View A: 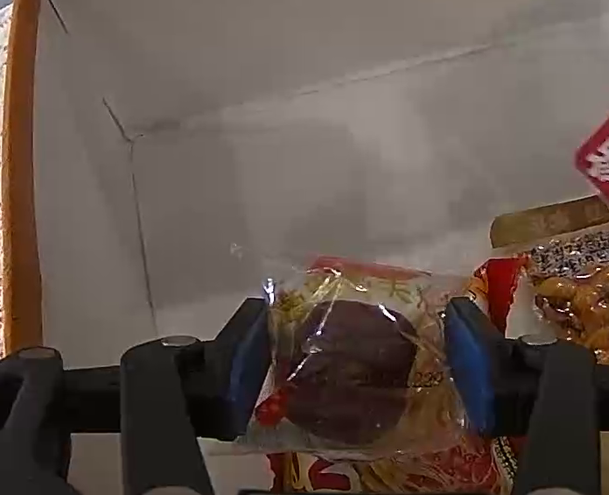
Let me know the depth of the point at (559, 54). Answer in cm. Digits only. 27.2
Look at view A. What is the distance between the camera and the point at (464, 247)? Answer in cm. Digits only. 24.3
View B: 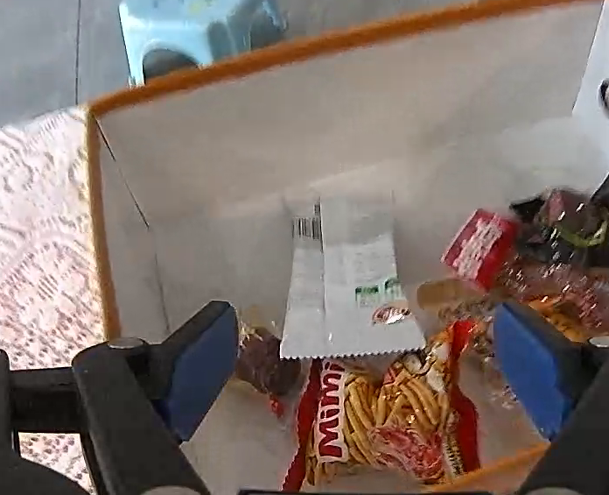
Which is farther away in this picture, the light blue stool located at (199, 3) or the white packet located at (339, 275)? light blue stool
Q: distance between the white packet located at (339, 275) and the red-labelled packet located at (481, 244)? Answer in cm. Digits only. 7.6
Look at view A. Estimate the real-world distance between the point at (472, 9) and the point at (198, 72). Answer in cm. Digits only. 11.7
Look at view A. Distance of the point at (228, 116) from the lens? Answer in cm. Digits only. 28.0
